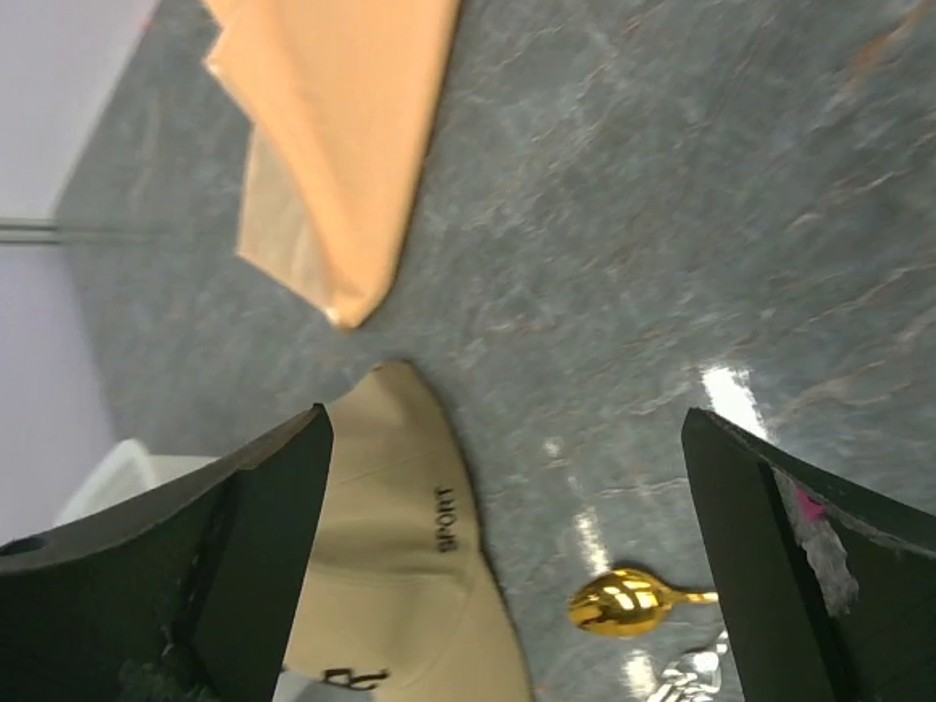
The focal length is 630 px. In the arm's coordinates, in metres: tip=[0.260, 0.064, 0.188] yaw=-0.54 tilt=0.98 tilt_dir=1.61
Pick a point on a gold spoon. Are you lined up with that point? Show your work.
Gold spoon: at (625, 601)
Spot straight below the gripper: (753, 349)
Offset right in the image ≈ -0.058 m
Offset up in the image ≈ -0.135 m
Image right, in the arm's axes = (cos(yaw), sin(yaw)) = (cos(-0.54), sin(-0.54)) = (0.858, -0.514)
Image up, in the arm's axes = (-sin(yaw), cos(yaw)) = (0.514, 0.858)
Move = offset right · image right + offset up · image up = -0.058 · (0.858, -0.514) + (-0.135) · (0.514, 0.858) = (-0.119, -0.086) m
New position = tip + move = (0.260, 0.064) + (-0.119, -0.086) = (0.141, -0.022) m
Distance to move = √((-0.119)² + (-0.086)²) = 0.147 m
Lined up (within 0.02 m)? 0.147 ≥ 0.02, so no
